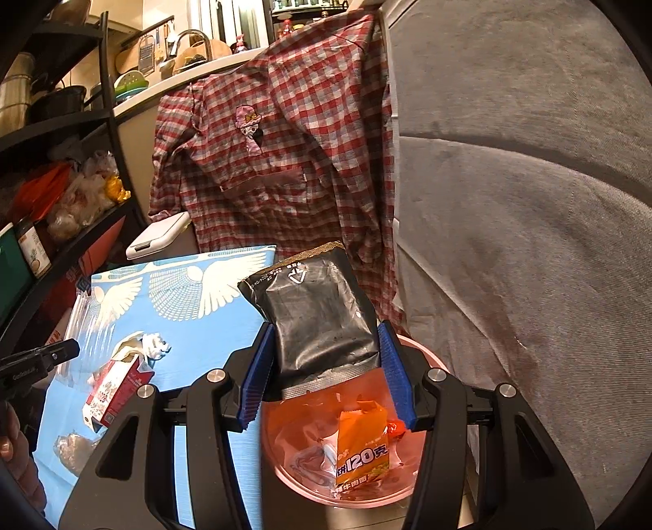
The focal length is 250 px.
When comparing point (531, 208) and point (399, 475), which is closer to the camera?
point (531, 208)

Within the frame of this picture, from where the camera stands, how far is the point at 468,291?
0.250 meters

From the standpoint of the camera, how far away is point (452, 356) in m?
0.292

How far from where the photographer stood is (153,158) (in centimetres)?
62.2

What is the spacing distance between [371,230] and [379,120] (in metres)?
0.229

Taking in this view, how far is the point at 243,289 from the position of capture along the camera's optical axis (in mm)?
137

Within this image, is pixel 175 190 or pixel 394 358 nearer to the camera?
pixel 394 358

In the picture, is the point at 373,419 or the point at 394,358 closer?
the point at 394,358

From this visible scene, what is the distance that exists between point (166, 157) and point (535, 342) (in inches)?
36.22

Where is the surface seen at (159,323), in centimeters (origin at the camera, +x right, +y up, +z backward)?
(-29.1, -9.8, -35.9)

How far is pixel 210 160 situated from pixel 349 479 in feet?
2.736

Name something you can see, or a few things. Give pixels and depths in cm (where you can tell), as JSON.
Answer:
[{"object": "pink bin", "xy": [401, 480]}, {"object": "black pouch", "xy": [318, 322], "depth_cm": 12.2}]

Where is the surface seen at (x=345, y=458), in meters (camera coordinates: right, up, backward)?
(0.031, -0.300, -0.310)

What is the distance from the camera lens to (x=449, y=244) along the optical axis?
27.6cm

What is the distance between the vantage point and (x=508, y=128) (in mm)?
133

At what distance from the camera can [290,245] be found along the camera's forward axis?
0.775m

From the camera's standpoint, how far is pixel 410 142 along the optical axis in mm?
318

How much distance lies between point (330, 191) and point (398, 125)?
0.730 ft
